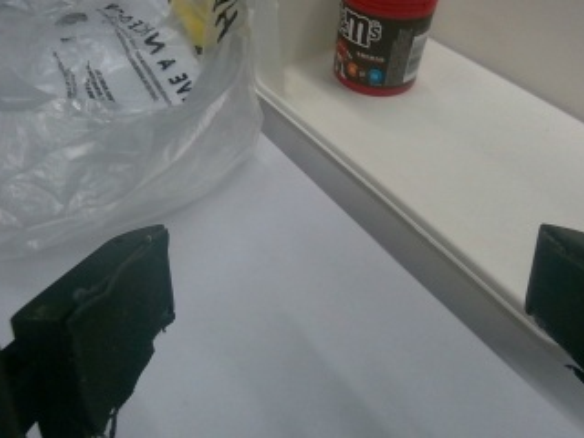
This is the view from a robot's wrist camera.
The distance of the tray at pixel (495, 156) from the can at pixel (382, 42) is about 10.5 centimetres.
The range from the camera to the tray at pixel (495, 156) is 25.3 centimetres.
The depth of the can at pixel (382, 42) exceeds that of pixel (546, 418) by 10.0 centimetres.
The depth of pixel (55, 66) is 29.5 centimetres.
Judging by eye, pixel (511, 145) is 26.0 centimetres from the camera.
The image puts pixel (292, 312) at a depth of 18.4 centimetres.
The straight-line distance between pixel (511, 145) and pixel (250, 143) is 17.7 centimetres.
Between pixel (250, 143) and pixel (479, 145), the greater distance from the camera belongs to pixel (479, 145).
